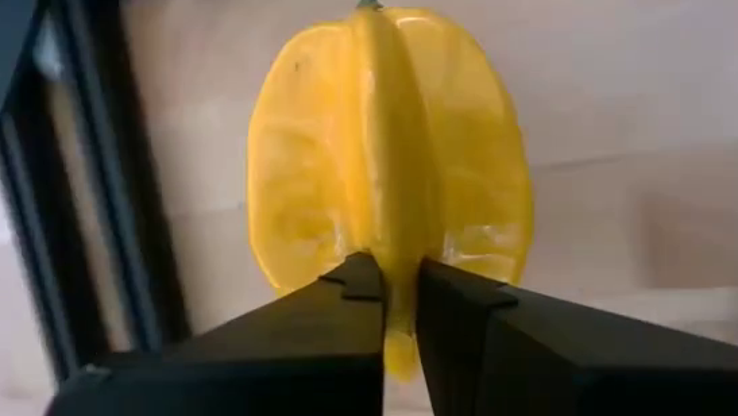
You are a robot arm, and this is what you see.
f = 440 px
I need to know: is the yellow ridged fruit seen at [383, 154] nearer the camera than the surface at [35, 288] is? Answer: Yes.
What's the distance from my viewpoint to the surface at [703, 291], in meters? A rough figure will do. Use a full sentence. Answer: The surface at [703, 291] lies at roughly 0.13 meters from the camera.
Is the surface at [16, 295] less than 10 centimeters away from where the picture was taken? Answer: No.
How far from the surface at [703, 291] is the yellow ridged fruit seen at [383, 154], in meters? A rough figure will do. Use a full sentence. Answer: As the crow flies, the yellow ridged fruit seen at [383, 154] to the surface at [703, 291] is 0.11 meters.
